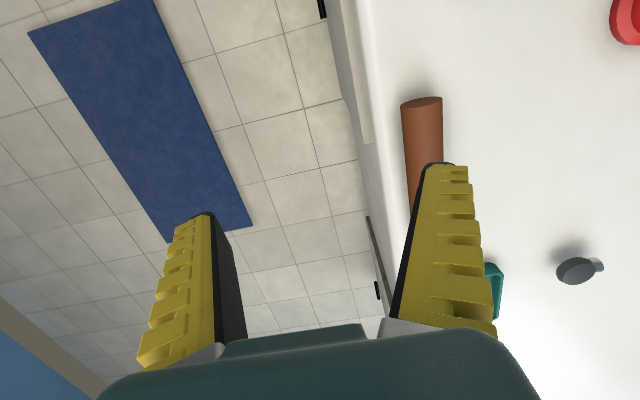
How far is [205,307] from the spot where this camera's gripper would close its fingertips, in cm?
7.5

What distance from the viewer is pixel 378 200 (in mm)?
697

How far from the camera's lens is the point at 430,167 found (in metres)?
0.122

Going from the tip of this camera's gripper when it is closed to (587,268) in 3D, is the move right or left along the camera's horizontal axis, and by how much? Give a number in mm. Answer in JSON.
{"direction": "right", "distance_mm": 392}

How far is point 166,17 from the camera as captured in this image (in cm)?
103.4

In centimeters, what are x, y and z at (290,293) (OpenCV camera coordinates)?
(-20.1, 63.8, 178.7)

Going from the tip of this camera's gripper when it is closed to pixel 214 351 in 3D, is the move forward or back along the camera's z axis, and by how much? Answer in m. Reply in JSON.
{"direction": "back", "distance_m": 0.078}

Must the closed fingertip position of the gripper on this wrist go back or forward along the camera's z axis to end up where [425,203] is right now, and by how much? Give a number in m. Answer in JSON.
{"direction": "back", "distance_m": 0.043}

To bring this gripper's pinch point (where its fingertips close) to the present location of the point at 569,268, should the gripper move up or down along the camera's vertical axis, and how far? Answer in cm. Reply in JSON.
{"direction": "down", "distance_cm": 9.5}

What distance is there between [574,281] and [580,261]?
0.036 m

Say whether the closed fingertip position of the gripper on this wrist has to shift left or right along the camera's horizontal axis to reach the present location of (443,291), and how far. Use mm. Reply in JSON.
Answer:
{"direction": "right", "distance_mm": 30}

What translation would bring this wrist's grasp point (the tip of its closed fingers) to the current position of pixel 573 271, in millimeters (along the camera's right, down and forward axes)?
(375, 99, 246)

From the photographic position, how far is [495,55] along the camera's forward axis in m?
0.286

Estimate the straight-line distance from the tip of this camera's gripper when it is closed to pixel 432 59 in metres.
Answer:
0.252

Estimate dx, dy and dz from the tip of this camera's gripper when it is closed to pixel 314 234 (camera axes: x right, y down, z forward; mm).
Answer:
(-32, 197, 1403)

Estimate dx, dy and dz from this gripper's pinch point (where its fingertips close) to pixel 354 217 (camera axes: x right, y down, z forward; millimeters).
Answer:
(196, 93, 1342)

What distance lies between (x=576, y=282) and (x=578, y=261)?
39 millimetres

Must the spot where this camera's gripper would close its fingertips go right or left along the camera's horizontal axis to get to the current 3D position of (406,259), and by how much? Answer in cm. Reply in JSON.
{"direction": "right", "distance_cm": 2.7}

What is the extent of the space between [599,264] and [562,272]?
53 millimetres

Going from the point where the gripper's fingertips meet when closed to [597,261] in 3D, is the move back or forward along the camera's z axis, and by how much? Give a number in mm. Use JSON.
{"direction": "forward", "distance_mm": 250}
